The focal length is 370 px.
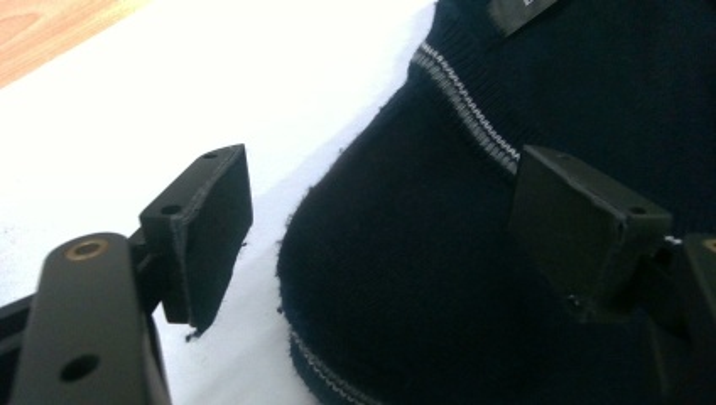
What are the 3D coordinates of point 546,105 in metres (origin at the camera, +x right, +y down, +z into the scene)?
(0.074, -0.038, 0.143)

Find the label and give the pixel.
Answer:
[519,10]

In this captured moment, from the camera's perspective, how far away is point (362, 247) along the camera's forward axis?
12.4cm

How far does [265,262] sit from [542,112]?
122mm

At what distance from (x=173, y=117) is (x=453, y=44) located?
0.403 ft

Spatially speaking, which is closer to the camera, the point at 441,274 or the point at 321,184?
the point at 441,274

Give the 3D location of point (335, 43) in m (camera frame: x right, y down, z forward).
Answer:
(-0.010, -0.074, 0.169)

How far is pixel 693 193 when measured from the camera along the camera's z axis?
128 millimetres

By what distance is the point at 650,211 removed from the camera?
0.235 feet

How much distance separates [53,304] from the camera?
0.058 m

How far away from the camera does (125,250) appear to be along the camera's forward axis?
71mm

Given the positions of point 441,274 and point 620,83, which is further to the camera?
point 620,83

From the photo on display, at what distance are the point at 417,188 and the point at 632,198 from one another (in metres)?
0.067

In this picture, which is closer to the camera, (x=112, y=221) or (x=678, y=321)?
(x=678, y=321)

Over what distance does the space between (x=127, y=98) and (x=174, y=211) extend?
11.7 centimetres

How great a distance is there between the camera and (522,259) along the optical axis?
4.77 inches

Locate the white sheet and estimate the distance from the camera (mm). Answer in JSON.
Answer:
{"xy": [169, 102], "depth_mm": 162}

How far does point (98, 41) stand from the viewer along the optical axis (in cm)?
17.2

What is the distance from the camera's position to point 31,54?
19.3 centimetres
